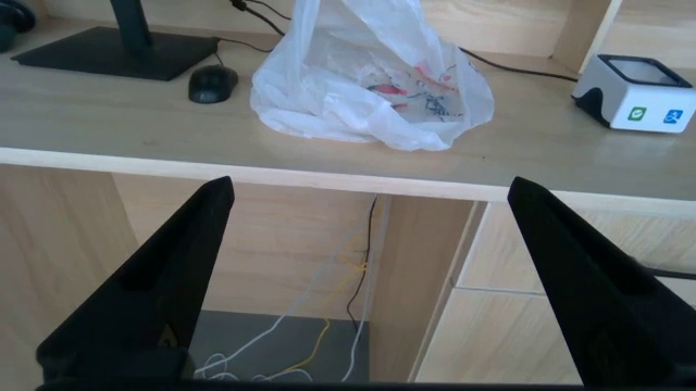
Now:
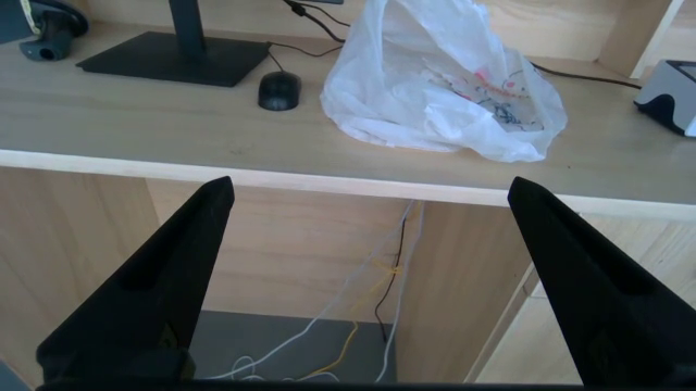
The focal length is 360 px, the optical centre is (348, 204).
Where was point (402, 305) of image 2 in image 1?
[373, 302]
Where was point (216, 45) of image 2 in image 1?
[163, 40]
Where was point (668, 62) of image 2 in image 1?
[599, 56]
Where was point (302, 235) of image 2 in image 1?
[271, 232]
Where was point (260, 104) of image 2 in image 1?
[190, 97]
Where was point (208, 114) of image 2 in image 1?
[134, 107]
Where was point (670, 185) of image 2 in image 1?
[580, 175]
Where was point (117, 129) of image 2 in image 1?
[35, 121]
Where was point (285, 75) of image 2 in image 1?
[218, 69]
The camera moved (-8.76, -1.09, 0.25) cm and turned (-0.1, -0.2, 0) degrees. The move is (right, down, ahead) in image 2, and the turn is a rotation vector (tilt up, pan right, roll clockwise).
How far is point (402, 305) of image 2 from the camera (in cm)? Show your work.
Match in image 1: (373, 302)
Lens distortion: small
Without the rotation = (373, 302) rotated by (0.1, 0.2, 0) degrees = (374, 301)
Parallax in x = 374 − 402 = -28 px
Pixels from centre = 374 − 348 = 26 px
Depth = (focal length × move right − pixels from centre × move ahead) ÷ parallax = (360 × (-8.76) − 26 × 0.25) ÷ (-28) = (-3153.6 − 6.5) ÷ (-28) = -3160.1 ÷ (-28) = 112.9 cm
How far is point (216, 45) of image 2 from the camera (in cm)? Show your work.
Match in image 1: (163, 40)
Lens distortion: small
Without the rotation = (163, 40) rotated by (0.1, 0.2, 0) degrees = (164, 40)
Parallax in x = 164 − 216 = -52 px
Pixels from centre = 164 − 348 = -184 px
Depth = (focal length × move right − pixels from centre × move ahead) ÷ parallax = (360 × (-8.76) − (-184) × 0.25) ÷ (-52) = (-3153.6 − (-46)) ÷ (-52) = -3107.6 ÷ (-52) = 59.8 cm
